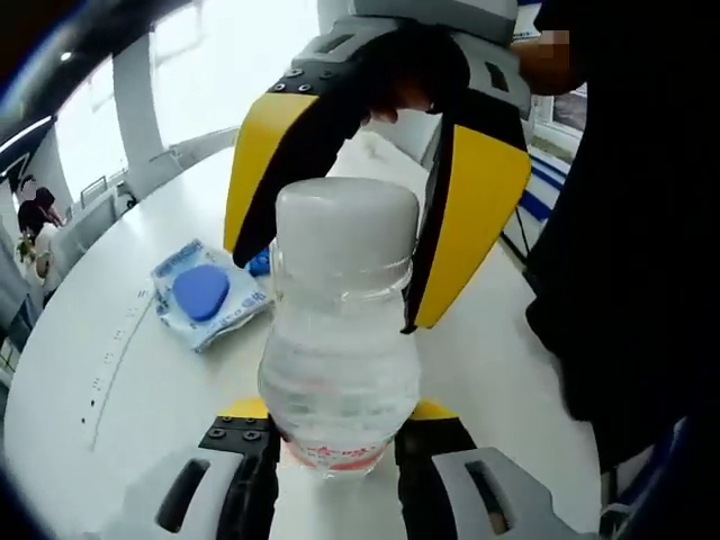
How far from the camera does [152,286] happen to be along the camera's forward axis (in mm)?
308

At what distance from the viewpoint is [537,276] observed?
272mm

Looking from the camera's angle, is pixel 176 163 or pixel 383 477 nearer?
pixel 383 477

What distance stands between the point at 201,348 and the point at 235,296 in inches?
3.01

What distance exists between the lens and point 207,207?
1.704 ft

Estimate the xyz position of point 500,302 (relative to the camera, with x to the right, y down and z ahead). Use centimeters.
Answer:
(19.4, 2.1, 26.1)

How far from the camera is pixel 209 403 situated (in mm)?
182

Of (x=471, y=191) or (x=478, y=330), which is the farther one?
(x=478, y=330)

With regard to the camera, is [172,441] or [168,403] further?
[168,403]

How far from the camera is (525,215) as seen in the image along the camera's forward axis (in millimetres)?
1266

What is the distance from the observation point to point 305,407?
64 mm

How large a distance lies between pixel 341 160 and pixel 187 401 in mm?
790

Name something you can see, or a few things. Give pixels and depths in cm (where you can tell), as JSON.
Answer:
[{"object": "wipes packet", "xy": [210, 295], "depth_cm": 26.8}, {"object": "table", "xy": [135, 371]}, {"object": "water bottle", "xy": [341, 339]}]

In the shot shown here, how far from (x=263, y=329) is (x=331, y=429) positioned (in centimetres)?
20.3

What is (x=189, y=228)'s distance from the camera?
1.448 ft

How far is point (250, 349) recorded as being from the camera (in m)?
0.229

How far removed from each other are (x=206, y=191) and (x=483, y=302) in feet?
2.571

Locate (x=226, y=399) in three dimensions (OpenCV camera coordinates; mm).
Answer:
(-115, 108, 187)
